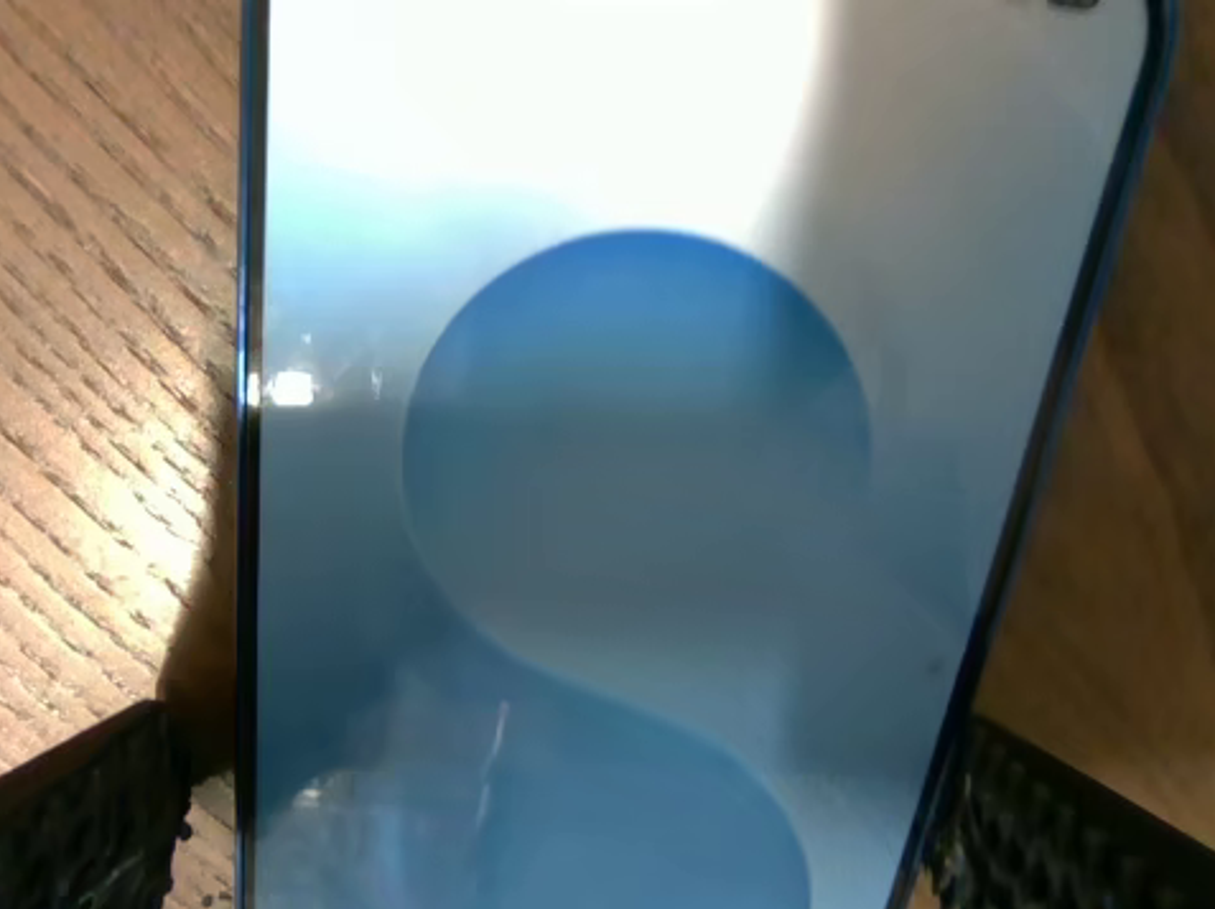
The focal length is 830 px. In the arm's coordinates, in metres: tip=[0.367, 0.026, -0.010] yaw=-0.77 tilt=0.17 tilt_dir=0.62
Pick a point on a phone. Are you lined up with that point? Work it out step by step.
Phone: pixel (678, 243)
Going straight down, the gripper lands at: (555, 751)
Error right in the picture: about 0.012 m
Error up in the picture: about 0.056 m
Picture right, in the arm's axes = (cos(yaw), sin(yaw)) = (cos(-0.77), sin(-0.77)) = (0.718, -0.696)
Picture up, in the arm's axes = (-sin(yaw), cos(yaw)) = (0.696, 0.718)
Move = error right * picture right + error up * picture up = 0.012 * (0.718, -0.696) + 0.056 * (0.696, 0.718) = (0.048, 0.032) m
Target = tip + move = (0.367, 0.026) + (0.048, 0.032) = (0.415, 0.058) m
Distance to move = sqrt(0.048^2 + 0.032^2) = 0.058 m
Lined up (within 0.02 m)? 0.058 >= 0.02, so no
